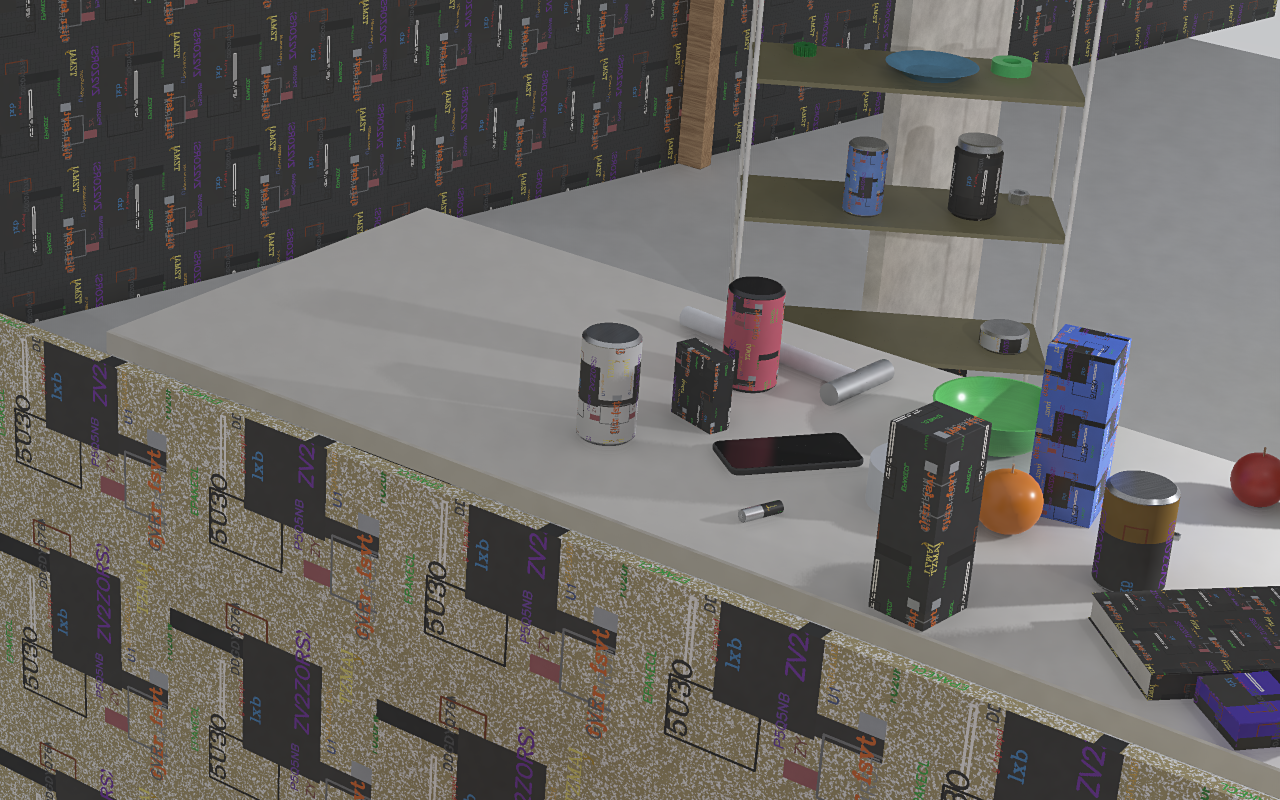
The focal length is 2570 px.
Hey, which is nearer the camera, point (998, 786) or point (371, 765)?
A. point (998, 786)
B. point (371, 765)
A. point (998, 786)
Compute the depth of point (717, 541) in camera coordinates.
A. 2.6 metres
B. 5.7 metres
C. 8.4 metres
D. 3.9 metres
A. 2.6 metres
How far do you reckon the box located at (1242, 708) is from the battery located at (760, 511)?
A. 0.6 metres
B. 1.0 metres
A. 0.6 metres
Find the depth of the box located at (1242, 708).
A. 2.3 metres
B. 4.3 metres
A. 2.3 metres
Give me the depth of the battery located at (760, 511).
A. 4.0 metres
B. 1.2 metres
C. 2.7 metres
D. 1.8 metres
C. 2.7 metres
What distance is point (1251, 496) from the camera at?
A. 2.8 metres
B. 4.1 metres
A. 2.8 metres
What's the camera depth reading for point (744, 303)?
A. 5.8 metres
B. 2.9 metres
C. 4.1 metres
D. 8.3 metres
B. 2.9 metres
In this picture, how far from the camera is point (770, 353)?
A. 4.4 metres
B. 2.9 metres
B. 2.9 metres
